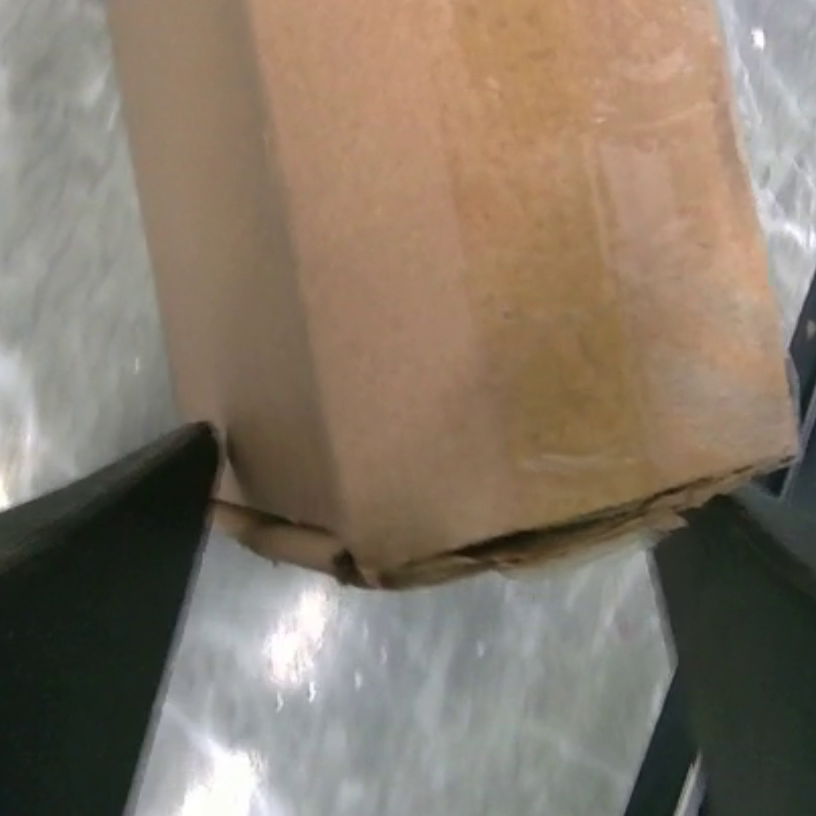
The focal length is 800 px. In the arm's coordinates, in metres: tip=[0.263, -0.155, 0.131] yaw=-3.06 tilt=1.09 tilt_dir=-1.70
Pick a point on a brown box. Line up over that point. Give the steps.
Brown box: pixel (470, 318)
Going straight down, the gripper lands at: (425, 449)
Error right in the picture: about -0.014 m, after correcting for the viewing angle (in raw pixels, the point is right of the landing spot)
Error up in the picture: about 0.012 m
Picture right, in the arm's axes = (cos(yaw), sin(yaw)) = (cos(-3.06), sin(-3.06)) = (-0.997, -0.082)
Picture up, in the arm's axes = (-sin(yaw), cos(yaw)) = (0.082, -0.997)
Move = error right * picture right + error up * picture up = -0.014 * (-0.997, -0.082) + 0.012 * (0.082, -0.997) = (0.015, -0.011) m
Target = tip + move = (0.263, -0.155) + (0.015, -0.011) = (0.278, -0.166) m
Distance to move = sqrt(0.015^2 + (-0.011)^2) = 0.019 m
Lined up to begin with (within 0.02 m)? 0.019 < 0.02, so yes
